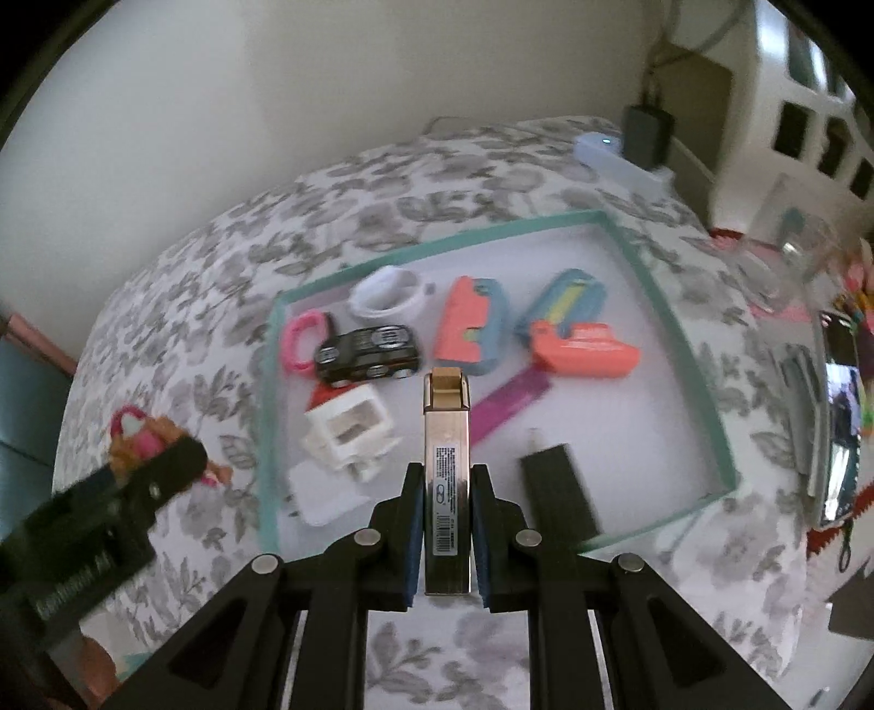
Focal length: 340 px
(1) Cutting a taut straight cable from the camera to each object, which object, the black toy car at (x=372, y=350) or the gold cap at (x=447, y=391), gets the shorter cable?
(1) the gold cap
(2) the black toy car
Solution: 1
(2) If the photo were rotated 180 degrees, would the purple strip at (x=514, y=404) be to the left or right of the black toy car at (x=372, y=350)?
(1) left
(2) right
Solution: 1
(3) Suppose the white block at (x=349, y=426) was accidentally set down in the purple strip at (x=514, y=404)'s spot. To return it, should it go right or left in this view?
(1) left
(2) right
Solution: 1
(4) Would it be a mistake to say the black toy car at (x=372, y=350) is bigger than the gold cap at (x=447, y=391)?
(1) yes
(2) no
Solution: 2
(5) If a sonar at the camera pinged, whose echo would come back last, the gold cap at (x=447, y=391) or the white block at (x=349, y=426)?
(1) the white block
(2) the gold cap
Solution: 1
